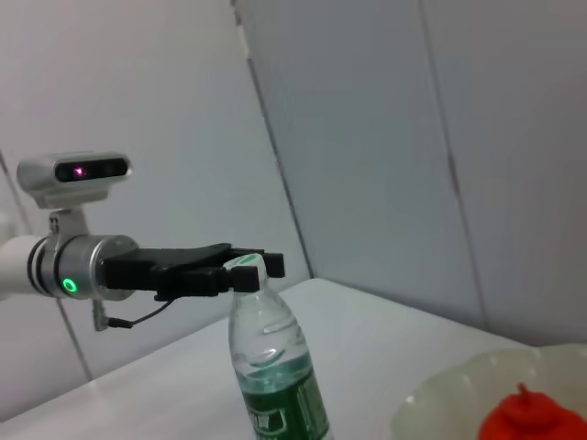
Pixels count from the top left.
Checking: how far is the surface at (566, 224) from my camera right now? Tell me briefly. The z-distance from the camera to the surface at (566, 224) is 53.3cm.
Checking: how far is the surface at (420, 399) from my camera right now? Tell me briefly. The z-distance from the camera to the surface at (420, 399) is 46.3cm.
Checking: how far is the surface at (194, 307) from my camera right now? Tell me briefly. The z-distance from the camera to the surface at (194, 307) is 91.2cm.
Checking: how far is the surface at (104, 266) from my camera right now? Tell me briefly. The z-distance from the camera to the surface at (104, 266) is 47.2cm.
